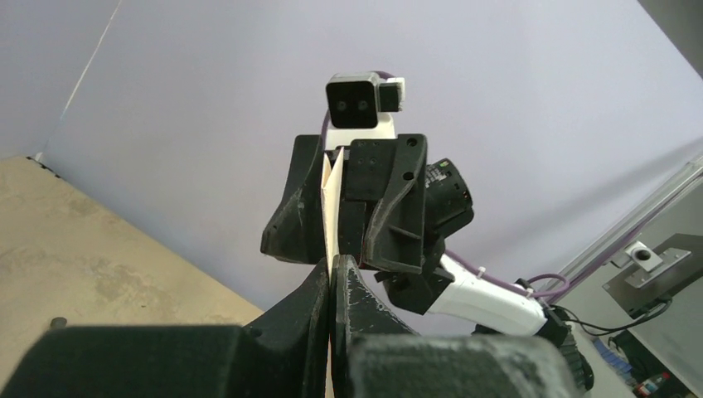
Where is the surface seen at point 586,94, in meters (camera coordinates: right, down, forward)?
(0.432, -0.203, 0.663)

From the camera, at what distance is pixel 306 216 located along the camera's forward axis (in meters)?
0.261

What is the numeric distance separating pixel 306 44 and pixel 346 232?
1.633 feet

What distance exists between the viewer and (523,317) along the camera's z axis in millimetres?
443

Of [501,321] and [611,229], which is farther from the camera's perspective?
[611,229]

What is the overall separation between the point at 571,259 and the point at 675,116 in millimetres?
340

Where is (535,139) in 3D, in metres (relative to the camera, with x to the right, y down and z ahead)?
(0.351, -0.122, 0.695)

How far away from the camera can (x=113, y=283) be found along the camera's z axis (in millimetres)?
604

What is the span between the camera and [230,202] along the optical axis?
29.73 inches

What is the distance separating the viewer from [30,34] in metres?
0.528

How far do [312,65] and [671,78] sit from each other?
663mm

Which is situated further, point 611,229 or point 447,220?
point 611,229

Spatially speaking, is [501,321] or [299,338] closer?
[299,338]

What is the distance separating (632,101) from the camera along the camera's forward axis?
667 millimetres

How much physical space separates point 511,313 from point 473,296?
62 mm

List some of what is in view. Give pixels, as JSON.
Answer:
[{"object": "letter", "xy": [330, 203]}]

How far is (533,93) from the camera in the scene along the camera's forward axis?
66.4 cm

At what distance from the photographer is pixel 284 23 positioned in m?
0.641
